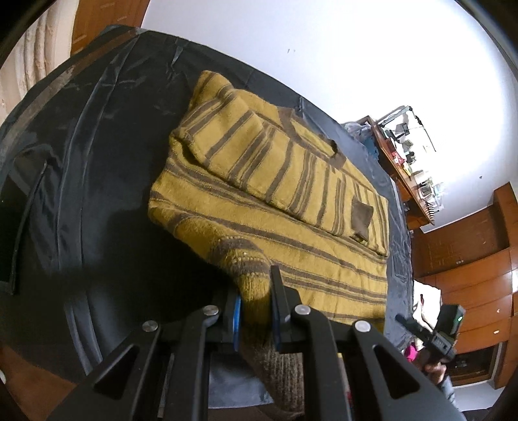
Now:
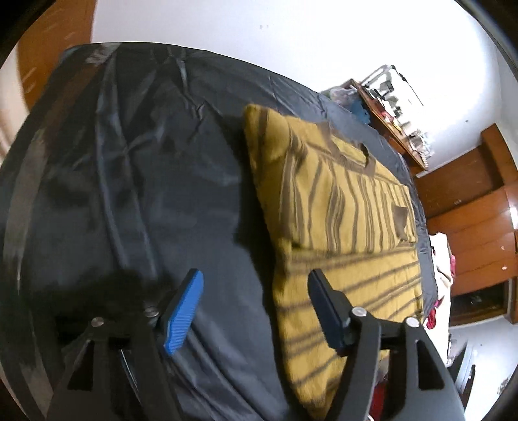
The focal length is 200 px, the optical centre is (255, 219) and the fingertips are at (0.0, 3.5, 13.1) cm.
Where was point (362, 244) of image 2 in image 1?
[284, 199]
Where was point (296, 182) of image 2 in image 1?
[213, 116]
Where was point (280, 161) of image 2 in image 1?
[205, 101]
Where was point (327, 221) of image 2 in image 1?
[240, 158]
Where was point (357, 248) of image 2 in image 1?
[274, 198]
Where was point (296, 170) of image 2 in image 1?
[218, 109]
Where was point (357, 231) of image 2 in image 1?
[280, 184]
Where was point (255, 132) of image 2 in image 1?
[199, 86]
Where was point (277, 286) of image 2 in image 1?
[160, 180]
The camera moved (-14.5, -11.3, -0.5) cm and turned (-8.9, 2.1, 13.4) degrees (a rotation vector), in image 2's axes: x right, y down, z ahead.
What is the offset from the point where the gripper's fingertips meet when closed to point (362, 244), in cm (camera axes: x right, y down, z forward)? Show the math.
In image 1: (284, 199)
Lens distortion: too large to triangulate
Depth ≈ 27.9 cm
Right of the camera ≈ 16.8 cm
Down from the camera ≈ 4.0 cm
From the fingertips = (right, down, depth) − fingertips = (16.8, 4.0, 27.9) − (0.0, 3.5, 13.1) = (16.8, 0.5, 14.8) cm
Would the fingertips close on that exact spot? no
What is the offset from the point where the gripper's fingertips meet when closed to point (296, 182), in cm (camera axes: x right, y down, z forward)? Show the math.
In image 1: (213, 116)
Lens distortion: too large to triangulate
Depth ≈ 21.7 cm
Right of the camera ≈ 4.6 cm
Down from the camera ≈ -4.1 cm
From the fingertips = (right, down, depth) − fingertips = (4.6, -4.1, 21.7) − (0.0, 3.5, 13.1) = (4.6, -7.6, 8.6) cm
Would the fingertips close on that exact spot? no
